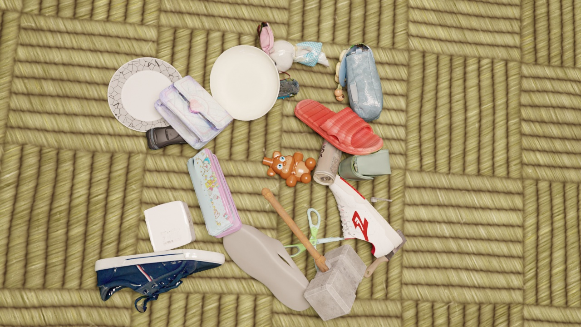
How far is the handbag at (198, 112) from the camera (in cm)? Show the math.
Opposite edges: (167, 86), (215, 137)
Real size parallel to the image plane ~ 16.7 cm
Apparent size = sqrt((215 - 167)**2 + (137 - 86)**2) = 70 px
Focal length ~ 420 px
Distance = focal length * real size / apparent size = 420 * 16.7 / 70 = 100.2 cm
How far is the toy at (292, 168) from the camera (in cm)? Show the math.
Opposite edges: (262, 162), (316, 162)
Real size parallel to the image plane ~ 13.5 cm
Apparent size = 316 - 262 = 54 px
Distance = focal length * real size / apparent size = 420 * 13.5 / 54 = 105.0 cm
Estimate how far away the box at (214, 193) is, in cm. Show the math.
Opposite edges: (197, 153), (227, 235)
Real size parallel to the image plane ~ 20.5 cm
Apparent size = sqrt((227 - 197)**2 + (235 - 153)**2) = 87 px
Distance = focal length * real size / apparent size = 420 * 20.5 / 87 = 99.0 cm
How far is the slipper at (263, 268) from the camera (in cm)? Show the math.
Opposite edges: (223, 236), (309, 307)
Real size parallel to the image plane ~ 26.8 cm
Apparent size = sqrt((309 - 223)**2 + (307 - 236)**2) = 112 px
Distance = focal length * real size / apparent size = 420 * 26.8 / 112 = 100.5 cm
